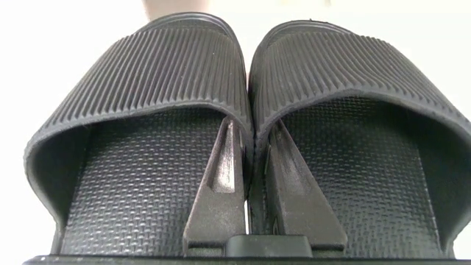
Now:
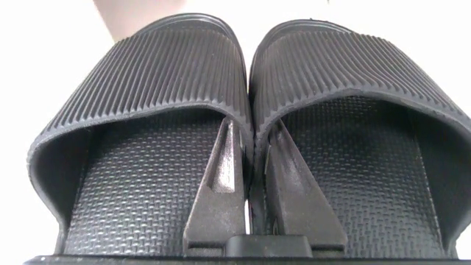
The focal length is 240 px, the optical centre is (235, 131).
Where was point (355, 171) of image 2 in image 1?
moved
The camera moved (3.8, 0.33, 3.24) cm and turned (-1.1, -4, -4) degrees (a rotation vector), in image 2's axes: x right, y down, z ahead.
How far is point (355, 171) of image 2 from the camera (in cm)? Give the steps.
Same point in image 1: it moved, so can't triangulate
Estimated depth: about 10.7 cm
